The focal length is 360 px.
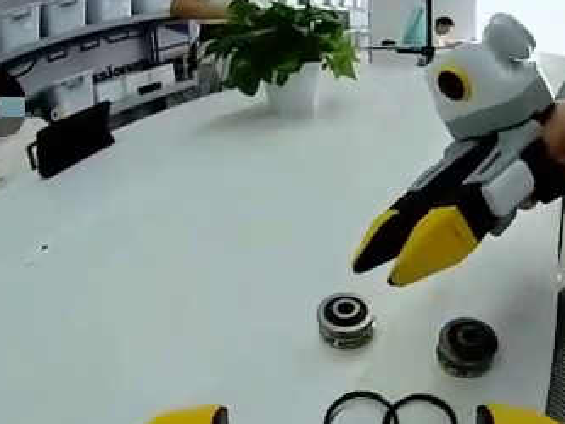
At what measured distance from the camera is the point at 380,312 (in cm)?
26.5

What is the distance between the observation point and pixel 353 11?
3.908 meters

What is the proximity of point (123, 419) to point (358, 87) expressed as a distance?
1166mm

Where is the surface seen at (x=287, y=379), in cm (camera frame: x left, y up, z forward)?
(0.1, -11.2, 22.5)

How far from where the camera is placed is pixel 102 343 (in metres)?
0.276

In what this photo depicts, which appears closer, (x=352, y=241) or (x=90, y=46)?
(x=352, y=241)

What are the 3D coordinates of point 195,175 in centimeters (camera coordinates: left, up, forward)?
(14.4, 6.1, 58.0)

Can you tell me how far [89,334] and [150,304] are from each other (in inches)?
2.73

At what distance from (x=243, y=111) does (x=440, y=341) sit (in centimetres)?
88.0

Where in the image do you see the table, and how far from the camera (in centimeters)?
[136, 258], 38.7 centimeters

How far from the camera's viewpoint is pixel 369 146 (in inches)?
23.76

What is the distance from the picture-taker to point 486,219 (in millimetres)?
170

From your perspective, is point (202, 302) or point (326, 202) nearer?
point (202, 302)

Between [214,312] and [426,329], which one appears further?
[214,312]

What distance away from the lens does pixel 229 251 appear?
14.58 inches

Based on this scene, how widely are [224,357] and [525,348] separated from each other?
0.225 meters

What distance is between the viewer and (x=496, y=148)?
19.1 cm

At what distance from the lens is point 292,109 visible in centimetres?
86.4
